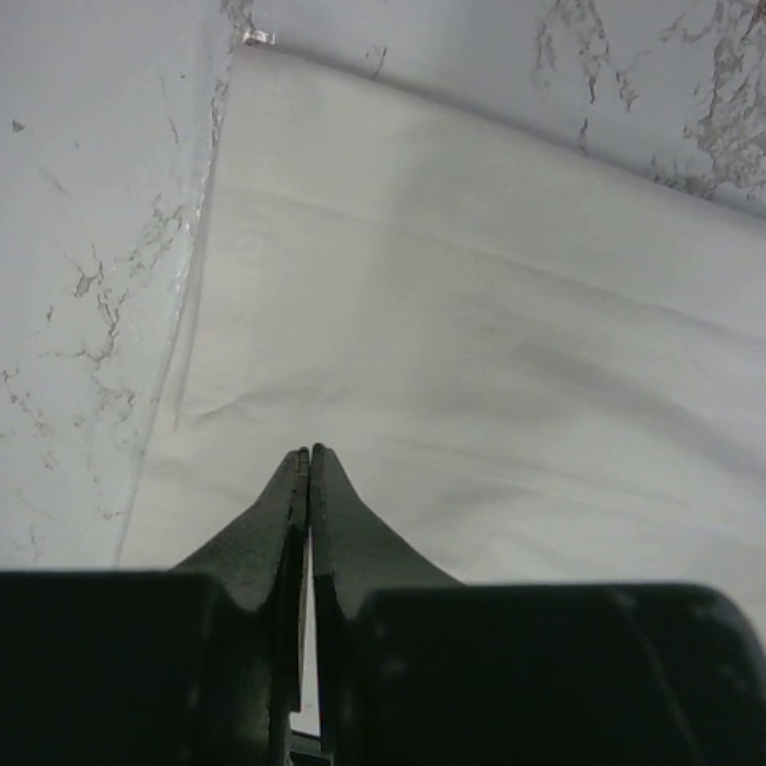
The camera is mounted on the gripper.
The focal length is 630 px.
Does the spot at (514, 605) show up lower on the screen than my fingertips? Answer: yes
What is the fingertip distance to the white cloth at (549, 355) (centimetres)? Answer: about 13.9 centimetres
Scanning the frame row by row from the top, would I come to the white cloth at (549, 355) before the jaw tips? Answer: yes
